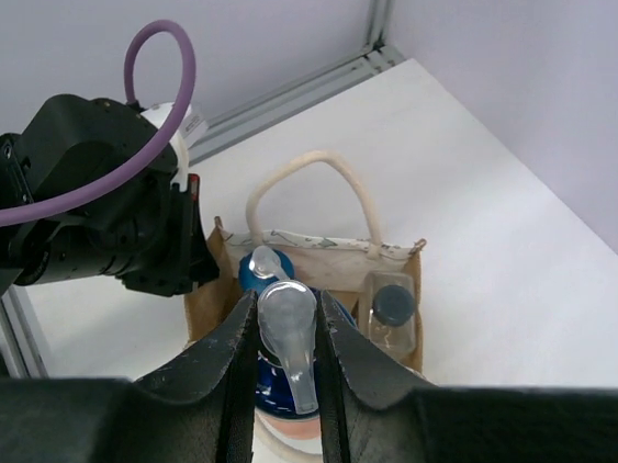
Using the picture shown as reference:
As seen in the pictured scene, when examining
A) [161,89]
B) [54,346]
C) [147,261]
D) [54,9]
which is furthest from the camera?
[161,89]

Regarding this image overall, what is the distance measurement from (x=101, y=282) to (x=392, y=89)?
1.763ft

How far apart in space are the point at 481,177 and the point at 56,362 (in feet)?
2.067

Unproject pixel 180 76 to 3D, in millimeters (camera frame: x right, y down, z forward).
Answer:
(-187, -226, 621)

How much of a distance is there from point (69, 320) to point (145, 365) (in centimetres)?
11.7

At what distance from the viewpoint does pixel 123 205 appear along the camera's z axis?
0.782 feet

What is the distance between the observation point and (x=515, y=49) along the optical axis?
0.576m

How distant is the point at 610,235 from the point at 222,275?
0.526m

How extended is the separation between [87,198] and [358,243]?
27.7 centimetres

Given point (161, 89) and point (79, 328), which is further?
point (161, 89)

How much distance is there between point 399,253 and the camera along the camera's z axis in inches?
16.83

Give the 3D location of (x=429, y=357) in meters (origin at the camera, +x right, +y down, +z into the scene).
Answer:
(0.149, 0.155, 0.532)

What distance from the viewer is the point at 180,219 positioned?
33.4 centimetres

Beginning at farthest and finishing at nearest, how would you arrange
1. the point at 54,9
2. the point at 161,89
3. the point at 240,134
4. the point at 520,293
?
the point at 240,134
the point at 161,89
the point at 520,293
the point at 54,9

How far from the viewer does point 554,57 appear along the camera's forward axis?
0.535 m

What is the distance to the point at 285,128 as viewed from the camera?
0.677 metres

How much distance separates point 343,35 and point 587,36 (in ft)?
1.246

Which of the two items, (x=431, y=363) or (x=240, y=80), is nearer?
(x=431, y=363)

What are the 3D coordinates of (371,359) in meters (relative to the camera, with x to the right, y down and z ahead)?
(0.012, 0.025, 0.084)

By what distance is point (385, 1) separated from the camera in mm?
715

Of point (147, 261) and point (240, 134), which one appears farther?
point (240, 134)

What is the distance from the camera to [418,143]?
0.674m

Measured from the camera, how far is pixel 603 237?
1.995 ft
